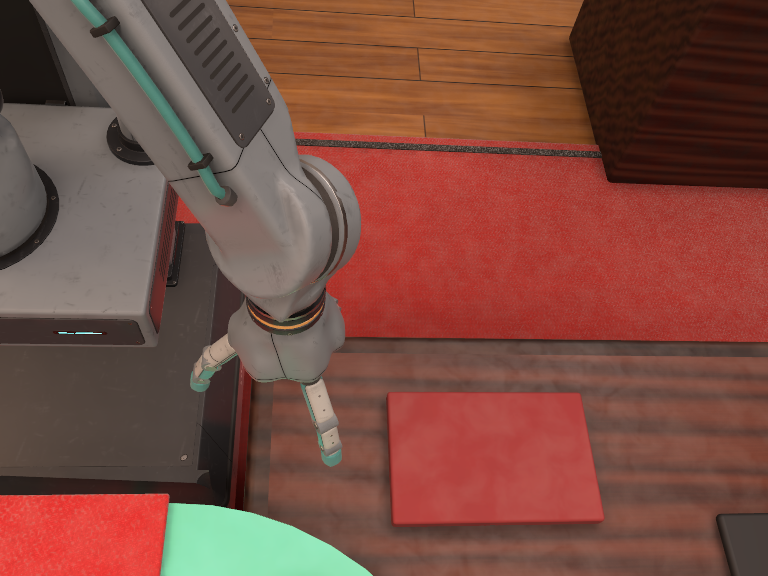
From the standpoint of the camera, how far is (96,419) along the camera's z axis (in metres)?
1.079

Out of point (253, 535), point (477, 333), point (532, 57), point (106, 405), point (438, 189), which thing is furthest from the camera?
point (532, 57)

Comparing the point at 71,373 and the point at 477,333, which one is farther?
the point at 477,333

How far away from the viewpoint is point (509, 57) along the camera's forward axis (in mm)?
1989

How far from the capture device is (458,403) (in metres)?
0.973

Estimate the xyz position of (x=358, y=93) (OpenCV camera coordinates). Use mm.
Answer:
(-68, -515, 1855)

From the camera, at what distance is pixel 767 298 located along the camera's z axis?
1623mm

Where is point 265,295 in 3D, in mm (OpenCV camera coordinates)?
(-74, 5, 437)

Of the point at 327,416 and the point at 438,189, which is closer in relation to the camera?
the point at 327,416

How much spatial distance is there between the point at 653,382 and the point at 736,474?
0.165m

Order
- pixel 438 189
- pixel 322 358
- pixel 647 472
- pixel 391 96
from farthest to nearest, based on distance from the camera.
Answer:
pixel 391 96, pixel 438 189, pixel 647 472, pixel 322 358

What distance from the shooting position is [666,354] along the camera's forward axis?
107.4 cm

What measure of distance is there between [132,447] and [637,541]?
0.735 meters

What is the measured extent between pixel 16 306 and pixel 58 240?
0.281ft

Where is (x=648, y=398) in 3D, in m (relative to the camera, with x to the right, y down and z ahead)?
(0.390, 0.163, 1.032)

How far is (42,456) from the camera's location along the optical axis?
104.2 cm

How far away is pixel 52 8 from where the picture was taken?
335 millimetres

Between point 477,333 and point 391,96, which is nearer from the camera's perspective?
point 477,333

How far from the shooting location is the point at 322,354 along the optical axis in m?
0.550

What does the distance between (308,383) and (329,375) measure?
1.425 ft

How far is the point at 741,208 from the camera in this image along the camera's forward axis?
175.9cm

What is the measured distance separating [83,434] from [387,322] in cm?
64.6

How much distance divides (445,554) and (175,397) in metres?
0.493
